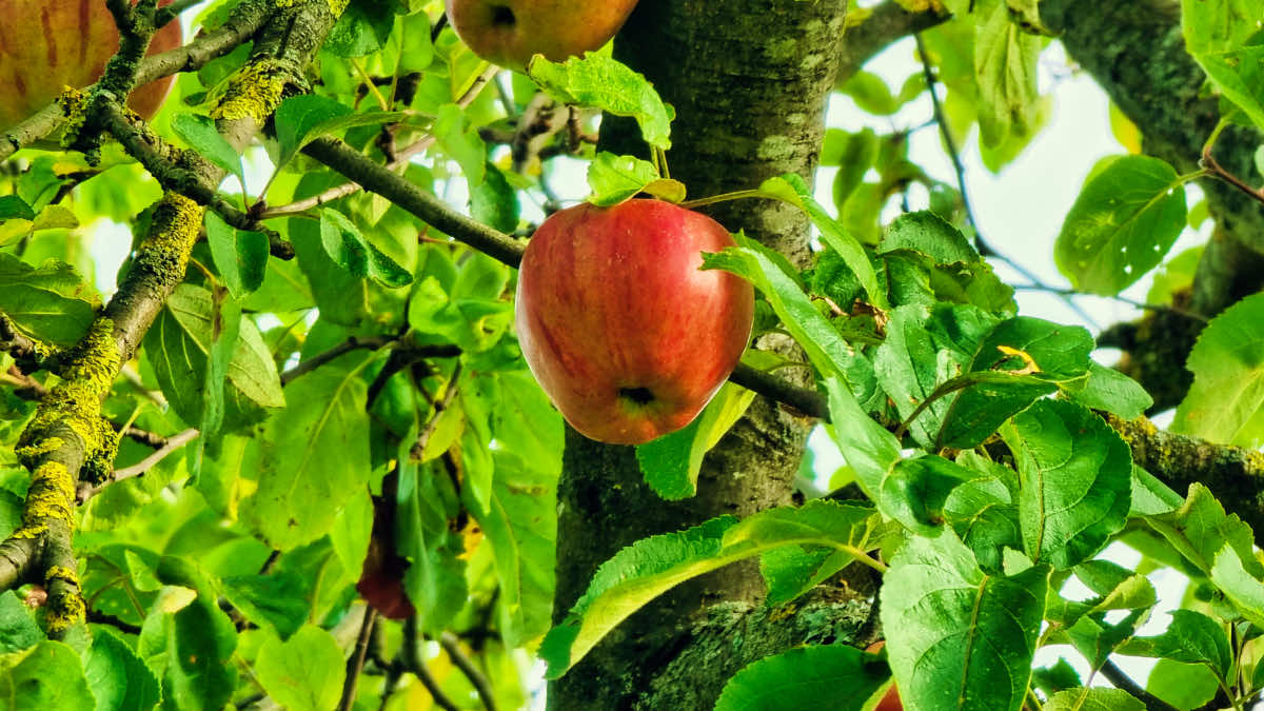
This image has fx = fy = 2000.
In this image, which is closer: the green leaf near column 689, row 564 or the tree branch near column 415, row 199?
Pretty sure it's the green leaf.
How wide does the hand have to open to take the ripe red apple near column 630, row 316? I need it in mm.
69 millimeters, roughly.
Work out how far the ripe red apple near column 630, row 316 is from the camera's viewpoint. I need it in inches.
Maybe 22.6 inches.
